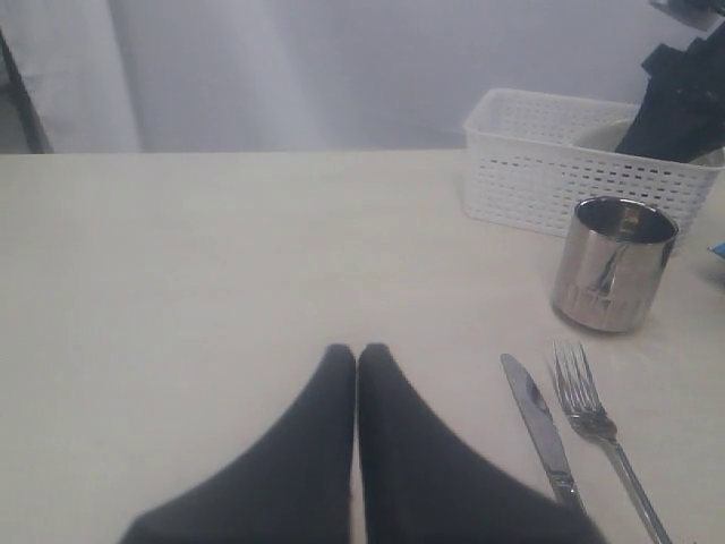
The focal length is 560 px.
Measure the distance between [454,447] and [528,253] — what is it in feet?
1.473

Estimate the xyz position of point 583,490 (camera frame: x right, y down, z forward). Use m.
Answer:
(0.121, 0.132, 0.305)

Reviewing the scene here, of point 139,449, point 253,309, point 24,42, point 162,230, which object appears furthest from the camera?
point 24,42

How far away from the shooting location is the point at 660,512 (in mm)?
296

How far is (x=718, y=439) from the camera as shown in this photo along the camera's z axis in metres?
0.336

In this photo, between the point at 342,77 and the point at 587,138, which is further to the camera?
the point at 342,77

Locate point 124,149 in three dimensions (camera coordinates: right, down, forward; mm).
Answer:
(-349, -145, 830)

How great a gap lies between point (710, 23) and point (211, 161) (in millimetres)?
510

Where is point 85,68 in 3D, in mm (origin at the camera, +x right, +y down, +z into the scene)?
(-373, -242, 765)

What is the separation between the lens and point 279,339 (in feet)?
1.314

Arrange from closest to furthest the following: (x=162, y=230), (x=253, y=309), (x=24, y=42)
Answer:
1. (x=253, y=309)
2. (x=162, y=230)
3. (x=24, y=42)

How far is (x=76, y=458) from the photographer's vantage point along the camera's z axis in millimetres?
320

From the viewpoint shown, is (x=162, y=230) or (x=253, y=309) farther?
(x=162, y=230)

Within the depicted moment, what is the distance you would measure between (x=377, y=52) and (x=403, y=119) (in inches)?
4.11

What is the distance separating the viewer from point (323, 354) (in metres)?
0.384

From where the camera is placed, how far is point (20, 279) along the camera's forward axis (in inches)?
18.13

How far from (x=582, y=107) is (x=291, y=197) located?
32.1cm

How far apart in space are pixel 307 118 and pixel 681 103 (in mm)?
515

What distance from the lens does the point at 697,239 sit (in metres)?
0.525

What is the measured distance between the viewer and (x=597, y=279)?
387mm

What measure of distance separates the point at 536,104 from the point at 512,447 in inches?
15.93

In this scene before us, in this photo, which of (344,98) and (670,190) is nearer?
(670,190)

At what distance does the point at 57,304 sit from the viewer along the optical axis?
43.2cm
